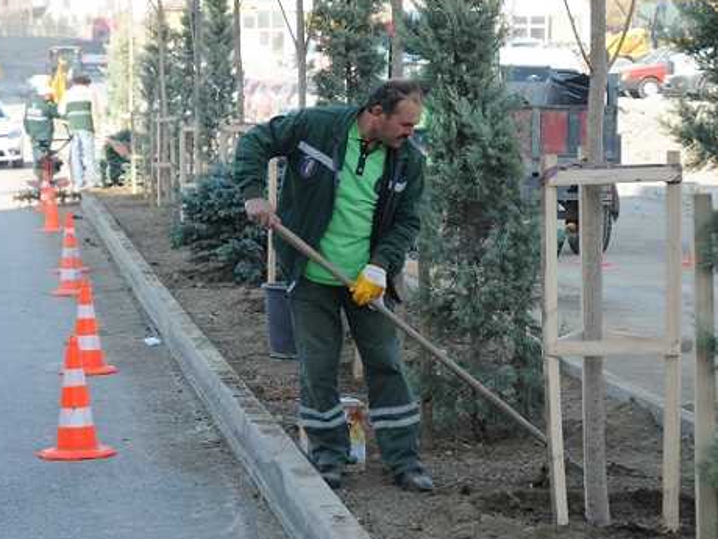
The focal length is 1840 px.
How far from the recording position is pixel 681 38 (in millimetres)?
5594

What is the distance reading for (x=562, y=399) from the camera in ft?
33.3

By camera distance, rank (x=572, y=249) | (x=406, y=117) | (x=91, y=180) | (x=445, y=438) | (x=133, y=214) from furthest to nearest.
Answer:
(x=91, y=180) > (x=133, y=214) > (x=572, y=249) > (x=445, y=438) > (x=406, y=117)

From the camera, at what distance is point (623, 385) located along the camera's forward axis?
10.2m

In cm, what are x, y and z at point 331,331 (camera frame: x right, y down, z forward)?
(-12, 27, 791)

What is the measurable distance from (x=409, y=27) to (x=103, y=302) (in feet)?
25.7

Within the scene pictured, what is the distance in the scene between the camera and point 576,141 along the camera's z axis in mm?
21314

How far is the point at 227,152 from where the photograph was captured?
1980 cm

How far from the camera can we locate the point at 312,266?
777cm

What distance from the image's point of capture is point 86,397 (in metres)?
9.17

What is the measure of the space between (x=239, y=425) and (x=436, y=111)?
201 centimetres

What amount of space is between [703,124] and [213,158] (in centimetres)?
1834

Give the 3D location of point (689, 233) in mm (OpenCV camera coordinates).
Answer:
(3691, -402, 20687)

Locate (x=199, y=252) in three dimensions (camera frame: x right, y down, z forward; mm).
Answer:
(-1427, -153, 16393)

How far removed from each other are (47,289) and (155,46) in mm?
13432

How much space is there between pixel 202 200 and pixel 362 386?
576 centimetres

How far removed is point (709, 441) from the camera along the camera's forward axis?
5.65 metres

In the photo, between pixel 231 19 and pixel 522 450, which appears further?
pixel 231 19

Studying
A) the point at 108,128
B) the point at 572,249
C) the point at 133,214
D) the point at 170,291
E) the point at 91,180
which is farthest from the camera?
the point at 108,128

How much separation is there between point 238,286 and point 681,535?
9467 millimetres

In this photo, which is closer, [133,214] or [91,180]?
[133,214]

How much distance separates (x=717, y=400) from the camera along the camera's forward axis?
225 inches

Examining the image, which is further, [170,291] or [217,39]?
[217,39]
